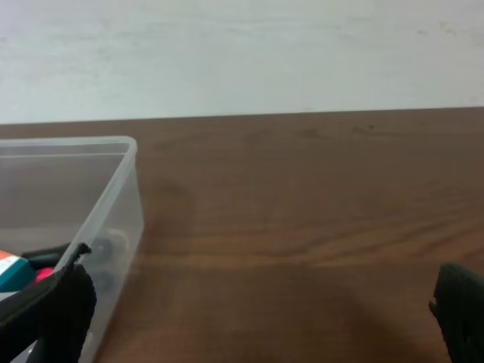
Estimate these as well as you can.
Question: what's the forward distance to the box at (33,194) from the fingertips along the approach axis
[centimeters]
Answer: 23.9 centimeters or so.

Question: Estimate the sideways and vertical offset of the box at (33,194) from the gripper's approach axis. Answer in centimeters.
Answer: The gripper should go 23.1 centimeters left and 10.6 centimeters down.

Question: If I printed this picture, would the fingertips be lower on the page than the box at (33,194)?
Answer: Yes.

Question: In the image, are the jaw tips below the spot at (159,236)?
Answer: Yes.

